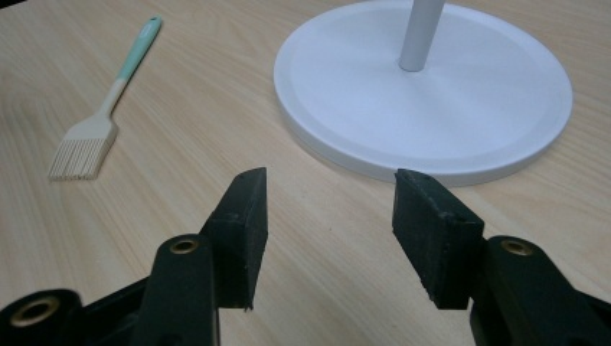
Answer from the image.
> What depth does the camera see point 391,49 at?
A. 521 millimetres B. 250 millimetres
B
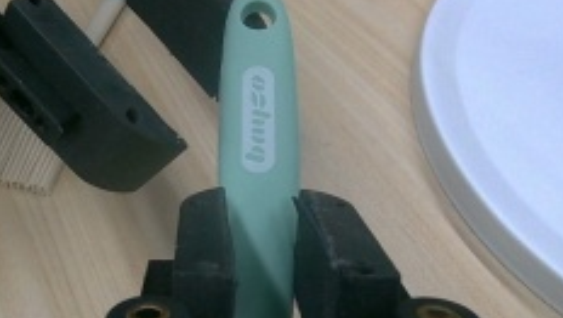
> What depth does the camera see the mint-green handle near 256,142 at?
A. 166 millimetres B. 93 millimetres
B
